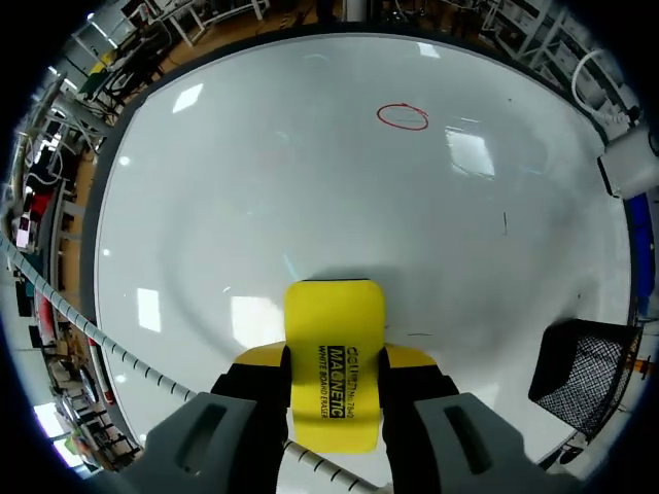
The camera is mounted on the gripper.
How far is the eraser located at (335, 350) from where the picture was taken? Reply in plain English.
Its depth is about 9.3 centimeters.
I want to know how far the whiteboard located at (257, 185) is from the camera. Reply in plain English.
About 14.0 centimeters.
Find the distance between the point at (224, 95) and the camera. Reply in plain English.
15.8 centimeters or so.
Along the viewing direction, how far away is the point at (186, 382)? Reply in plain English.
12.7 centimeters or so.
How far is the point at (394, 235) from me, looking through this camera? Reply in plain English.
The depth is 12.8 centimeters.
